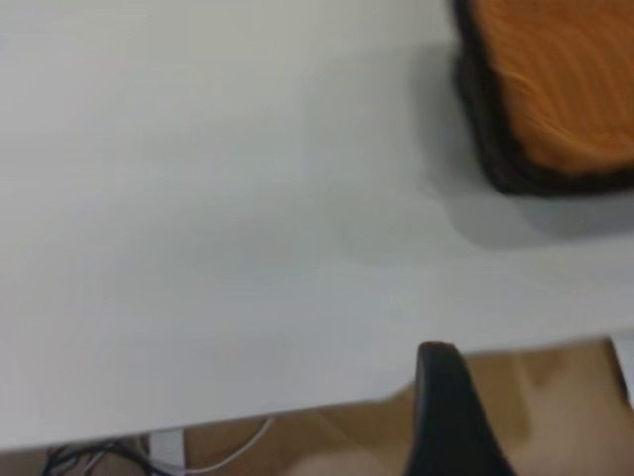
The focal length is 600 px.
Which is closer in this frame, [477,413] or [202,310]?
[477,413]

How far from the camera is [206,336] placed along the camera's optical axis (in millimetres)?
463

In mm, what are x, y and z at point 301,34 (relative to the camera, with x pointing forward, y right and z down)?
(566, -21, -196)

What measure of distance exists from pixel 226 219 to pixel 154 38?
0.624 ft

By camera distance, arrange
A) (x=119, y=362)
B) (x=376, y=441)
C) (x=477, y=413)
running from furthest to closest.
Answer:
(x=376, y=441) → (x=119, y=362) → (x=477, y=413)

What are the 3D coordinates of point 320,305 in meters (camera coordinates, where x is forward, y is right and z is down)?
(0.477, -0.003, 0.048)

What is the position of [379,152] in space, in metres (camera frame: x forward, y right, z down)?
(0.529, 0.049, -0.081)

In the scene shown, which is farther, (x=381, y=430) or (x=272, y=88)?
(x=381, y=430)

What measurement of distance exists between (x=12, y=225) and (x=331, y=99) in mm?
284

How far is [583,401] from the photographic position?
1307mm

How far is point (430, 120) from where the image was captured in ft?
1.782

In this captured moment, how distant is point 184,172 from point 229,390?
0.606ft

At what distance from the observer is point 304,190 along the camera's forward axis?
1.676 feet

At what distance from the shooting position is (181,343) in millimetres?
460

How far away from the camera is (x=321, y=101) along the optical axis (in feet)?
1.779

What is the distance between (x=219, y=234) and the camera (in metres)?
0.493

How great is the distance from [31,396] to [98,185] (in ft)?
0.558

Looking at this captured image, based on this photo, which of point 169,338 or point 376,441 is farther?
point 376,441

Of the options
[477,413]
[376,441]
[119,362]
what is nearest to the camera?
[477,413]

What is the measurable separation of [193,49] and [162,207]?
0.157 m

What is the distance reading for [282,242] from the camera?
494 mm

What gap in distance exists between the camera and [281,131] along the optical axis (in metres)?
0.529

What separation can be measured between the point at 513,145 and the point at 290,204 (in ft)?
0.594
